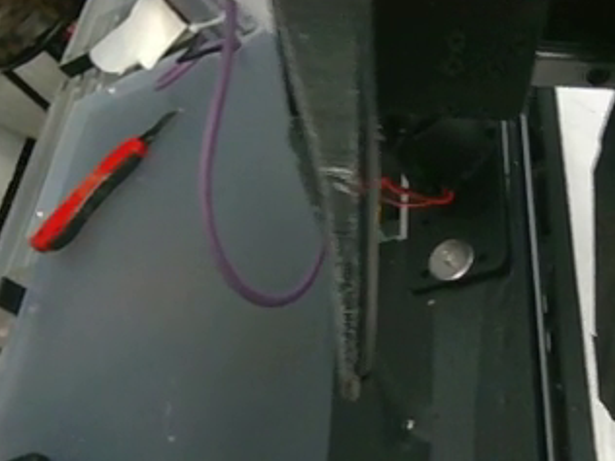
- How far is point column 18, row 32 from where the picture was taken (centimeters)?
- Roughly 168.7 cm
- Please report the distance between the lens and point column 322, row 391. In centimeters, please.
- Roughly 48.1 cm
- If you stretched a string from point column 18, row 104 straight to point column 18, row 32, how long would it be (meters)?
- Roughly 1.199 m
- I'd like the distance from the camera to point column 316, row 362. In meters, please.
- Roughly 0.497 m
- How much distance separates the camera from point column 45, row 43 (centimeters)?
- Roughly 171.4 cm
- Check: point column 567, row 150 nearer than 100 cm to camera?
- Yes
